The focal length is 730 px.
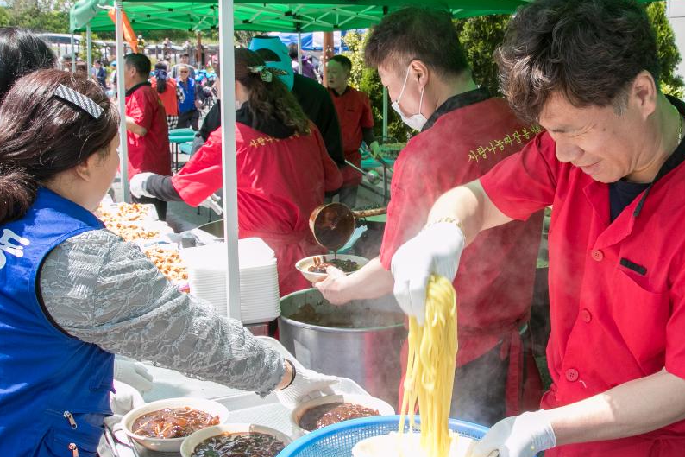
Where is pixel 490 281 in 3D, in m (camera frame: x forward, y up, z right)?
(2.66, -0.20, 0.55)

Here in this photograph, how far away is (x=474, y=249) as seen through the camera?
8.77 feet

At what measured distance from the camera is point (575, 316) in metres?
1.85

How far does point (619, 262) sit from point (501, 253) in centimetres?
105

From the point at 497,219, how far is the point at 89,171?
1.14m

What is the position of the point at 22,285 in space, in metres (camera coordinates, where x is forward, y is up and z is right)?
(1.69, -0.13, -0.71)

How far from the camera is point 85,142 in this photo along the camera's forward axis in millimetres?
1840

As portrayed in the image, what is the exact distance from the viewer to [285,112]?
4.28 meters

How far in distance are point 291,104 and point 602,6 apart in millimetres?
2934

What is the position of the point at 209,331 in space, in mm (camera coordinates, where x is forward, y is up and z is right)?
(1926, -267, -343)

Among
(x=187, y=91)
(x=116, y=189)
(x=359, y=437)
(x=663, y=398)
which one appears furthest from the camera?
(x=187, y=91)

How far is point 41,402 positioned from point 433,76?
5.67 feet

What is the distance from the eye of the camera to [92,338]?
5.78ft

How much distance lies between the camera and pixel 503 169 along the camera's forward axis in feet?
6.95

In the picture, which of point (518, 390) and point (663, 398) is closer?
point (663, 398)

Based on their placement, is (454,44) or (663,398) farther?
(454,44)

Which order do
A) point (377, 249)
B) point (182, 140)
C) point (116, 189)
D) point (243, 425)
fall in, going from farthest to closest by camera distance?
point (182, 140) → point (116, 189) → point (377, 249) → point (243, 425)

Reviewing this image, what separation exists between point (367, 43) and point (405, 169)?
59 centimetres

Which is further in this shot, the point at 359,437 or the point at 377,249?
the point at 377,249

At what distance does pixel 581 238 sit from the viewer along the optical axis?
1.86m

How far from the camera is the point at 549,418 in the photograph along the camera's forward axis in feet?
5.07

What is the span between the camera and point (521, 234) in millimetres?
2754

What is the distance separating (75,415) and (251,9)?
10.7 metres
